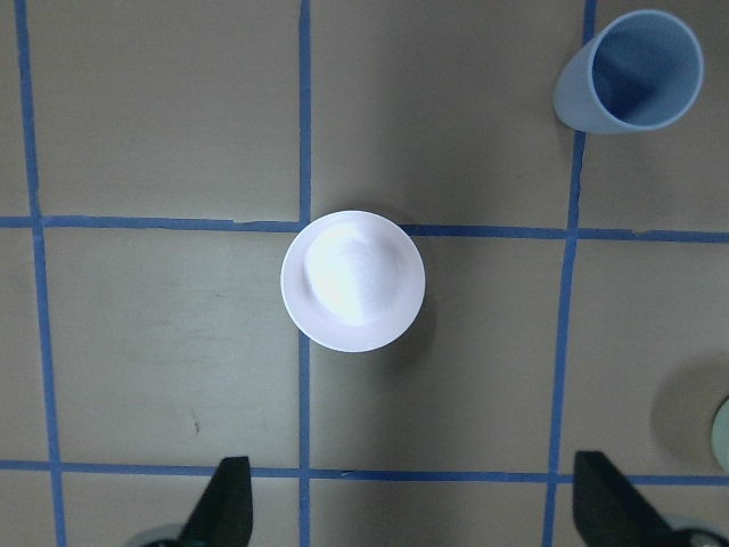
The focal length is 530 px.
Give me the depth of the spot at pixel (597, 145). Use cm. Digits only.
Answer:
46.7
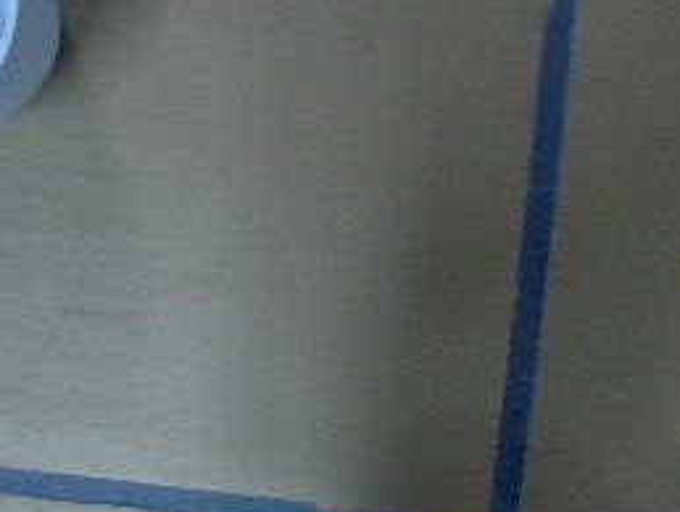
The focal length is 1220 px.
Give me the depth of the spot at pixel (573, 281). Use cm. Digits only.
Answer:
42.3
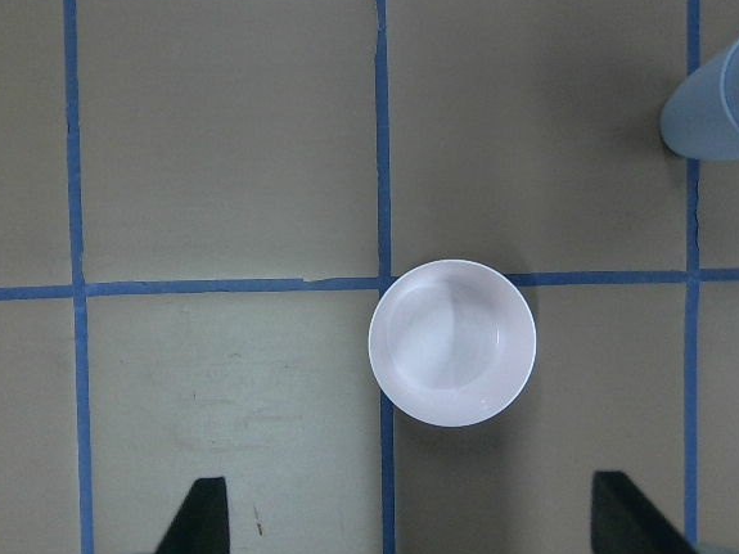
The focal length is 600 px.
Give me the depth of the spot at pixel (14, 296). Use cm. Digits only.
Answer:
46.7
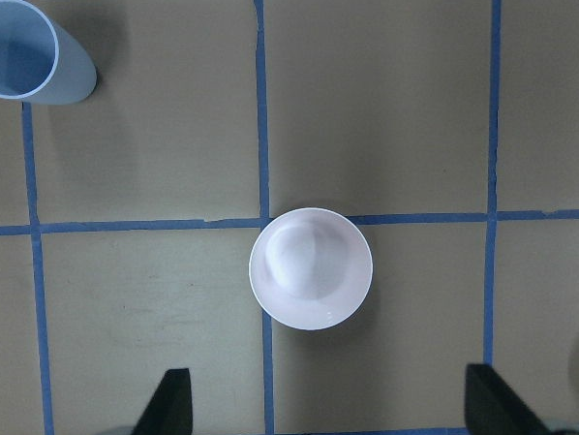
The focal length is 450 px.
Give me the depth of the spot at pixel (319, 249). Use cm. Digits only.
Answer:
47.5
